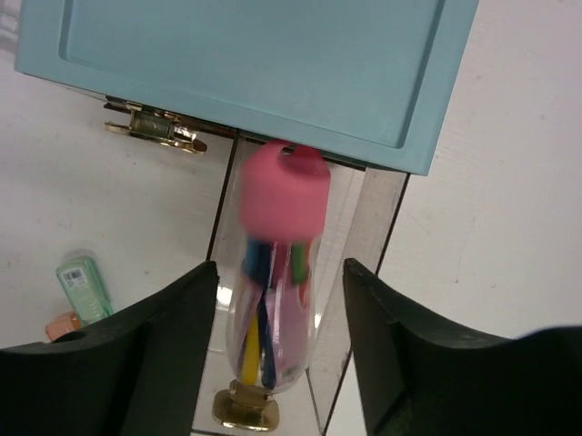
Question: How far must I translate sideways so my jaws align with the green highlighter located at (79, 277)?
Answer: 0.159 meters to the left.

Question: Moving forward 0.1 meters along where it's aimed, does the hand stay short of the green highlighter located at (79, 277)? True or false?
Answer: False.

Question: how far is the pink cap located at (285, 186) away from the gripper tips
Answer: 0.035 meters.

